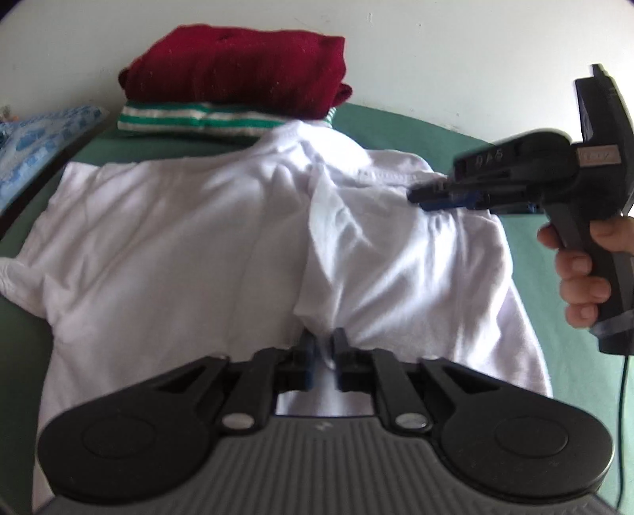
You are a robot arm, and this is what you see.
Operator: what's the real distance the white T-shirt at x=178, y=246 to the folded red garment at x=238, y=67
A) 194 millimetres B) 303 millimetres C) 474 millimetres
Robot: A
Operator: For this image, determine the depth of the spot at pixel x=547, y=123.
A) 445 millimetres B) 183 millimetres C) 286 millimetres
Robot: A
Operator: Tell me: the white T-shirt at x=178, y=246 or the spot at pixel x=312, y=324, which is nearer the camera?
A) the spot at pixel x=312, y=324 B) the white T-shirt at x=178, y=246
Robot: A
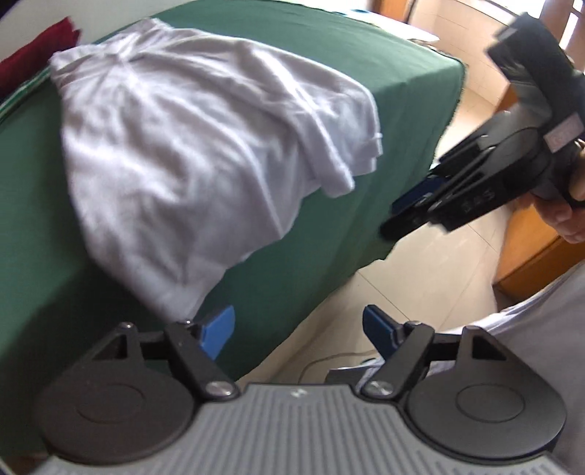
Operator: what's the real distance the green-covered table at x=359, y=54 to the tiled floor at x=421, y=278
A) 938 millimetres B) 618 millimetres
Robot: A
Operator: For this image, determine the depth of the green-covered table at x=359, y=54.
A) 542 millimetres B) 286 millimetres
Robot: B
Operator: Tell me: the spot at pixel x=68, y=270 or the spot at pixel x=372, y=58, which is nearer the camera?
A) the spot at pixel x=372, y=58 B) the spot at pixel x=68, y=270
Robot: B
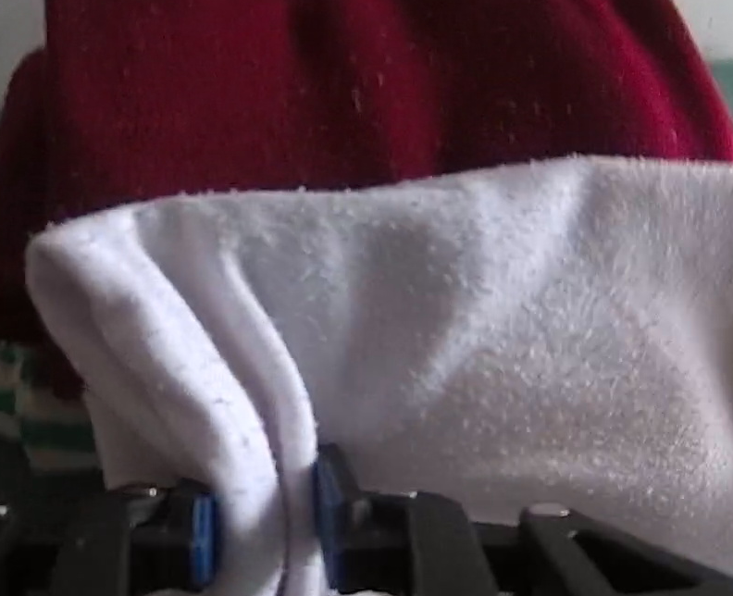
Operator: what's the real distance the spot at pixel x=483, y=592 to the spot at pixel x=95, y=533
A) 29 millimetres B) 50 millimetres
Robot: B
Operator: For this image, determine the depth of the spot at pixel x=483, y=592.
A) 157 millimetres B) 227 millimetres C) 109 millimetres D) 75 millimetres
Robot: D
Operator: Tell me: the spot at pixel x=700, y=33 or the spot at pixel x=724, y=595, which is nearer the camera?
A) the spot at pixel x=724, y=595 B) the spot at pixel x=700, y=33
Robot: A
